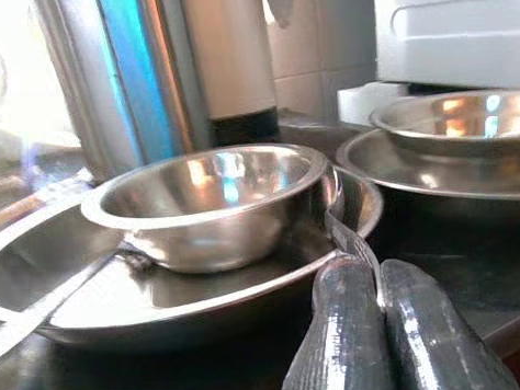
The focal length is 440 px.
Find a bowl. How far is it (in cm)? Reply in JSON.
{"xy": [230, 194], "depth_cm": 26.0}
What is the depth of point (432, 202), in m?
0.225
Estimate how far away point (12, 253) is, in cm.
20.4
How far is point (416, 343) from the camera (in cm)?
6.5
